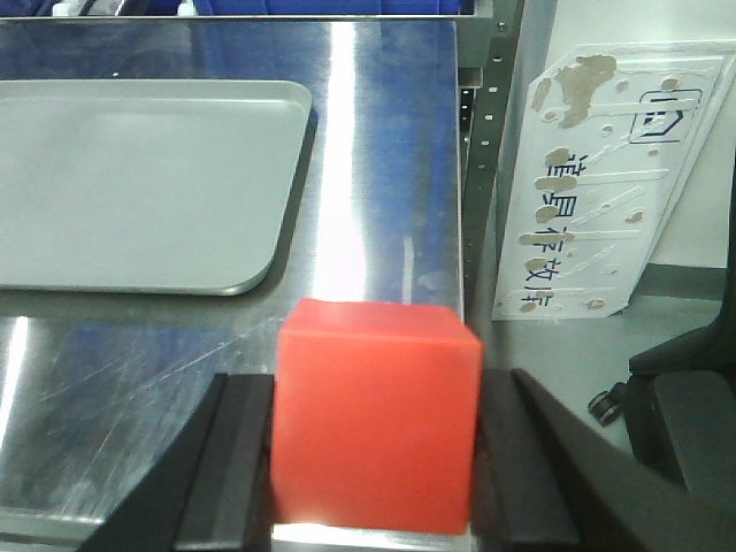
Checking: how far is the spot at pixel x=267, y=338 from my camera right now? Give it in centimeters. A rough figure will do. Answer in a sentence. Answer: It's about 32 centimeters away.
Distance of the spot at pixel x=135, y=504 from the lens? Give it in centimeters. A rough figure will do. Answer in a sentence. Answer: I'd estimate 7 centimeters.
So how far away from us is the spot at pixel x=219, y=176 in this picture? Give it in centimeters. A rough figure will do. Answer in a sentence. Answer: It's roughly 42 centimeters from the lens.
Let me know the depth of the spot at pixel x=542, y=274. Give it in centimeters. A rough figure will do. Answer in a sentence. Answer: It's 108 centimeters away.
